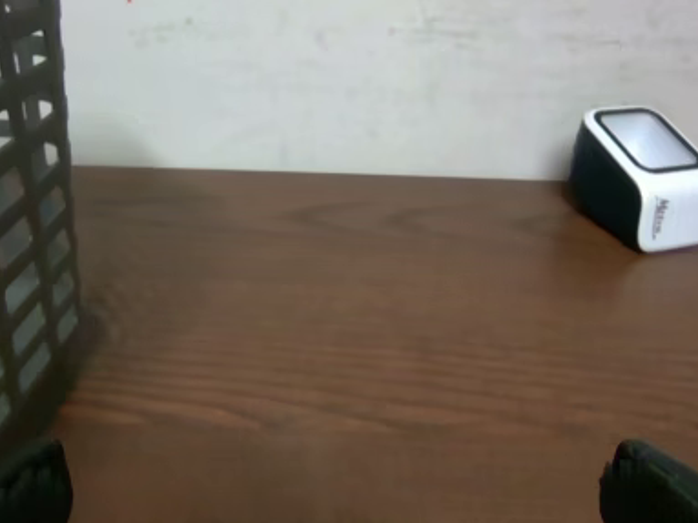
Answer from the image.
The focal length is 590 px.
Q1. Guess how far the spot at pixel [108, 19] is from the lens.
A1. Roughly 53.6 cm.

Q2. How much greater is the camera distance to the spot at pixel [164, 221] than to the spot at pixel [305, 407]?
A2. Roughly 18.4 cm.

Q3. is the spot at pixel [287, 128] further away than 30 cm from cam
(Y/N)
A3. Y.

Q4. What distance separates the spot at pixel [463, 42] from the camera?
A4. Roughly 55.2 cm.

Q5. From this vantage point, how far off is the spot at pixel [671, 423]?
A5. Roughly 33.4 cm.

